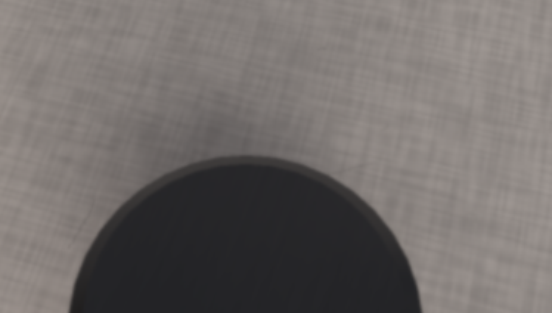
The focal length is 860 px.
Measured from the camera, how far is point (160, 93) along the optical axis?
12.68 inches

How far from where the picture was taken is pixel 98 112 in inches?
12.53

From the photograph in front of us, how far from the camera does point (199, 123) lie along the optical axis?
317 mm

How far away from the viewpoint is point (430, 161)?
1.023ft

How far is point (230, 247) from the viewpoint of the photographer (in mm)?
181
